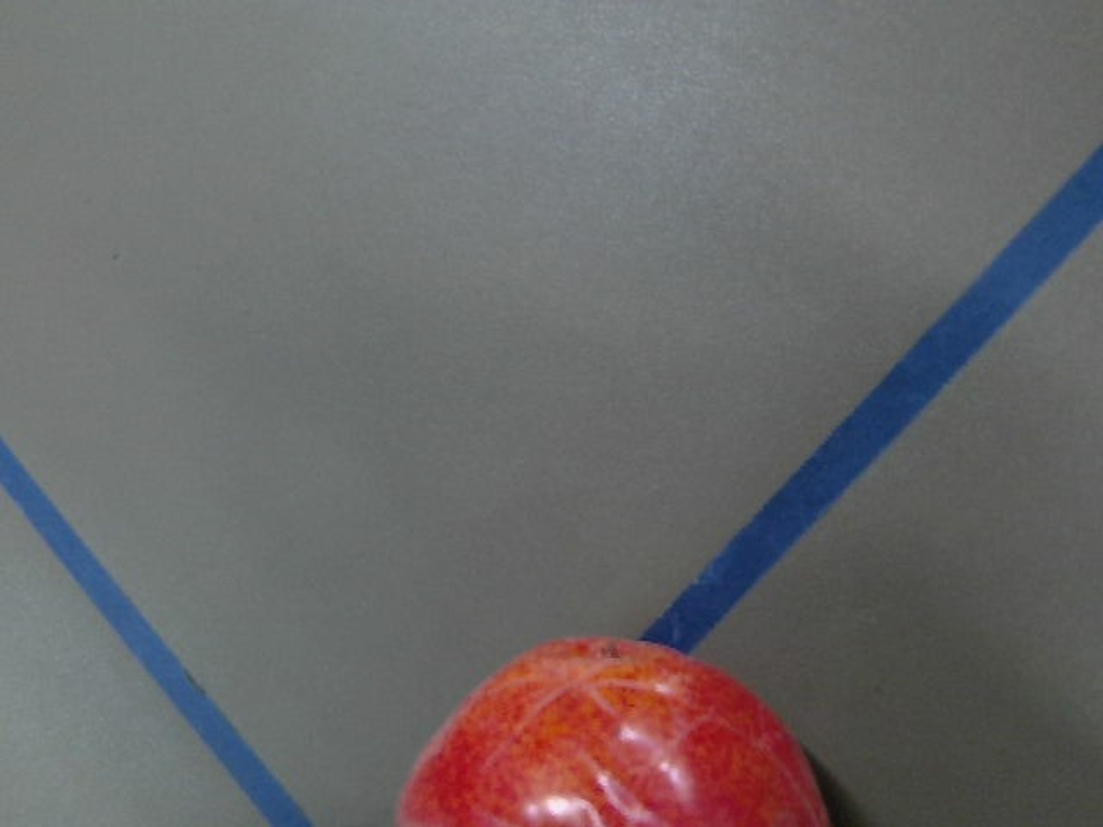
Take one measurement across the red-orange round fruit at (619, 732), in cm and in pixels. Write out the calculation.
Actual span ≈ 6.3 cm
Opposite edges: (440, 732), (786, 732)
Apparent span = 786 − 440 = 346 px
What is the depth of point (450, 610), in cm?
19.5
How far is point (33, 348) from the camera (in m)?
0.244
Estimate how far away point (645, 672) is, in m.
0.139
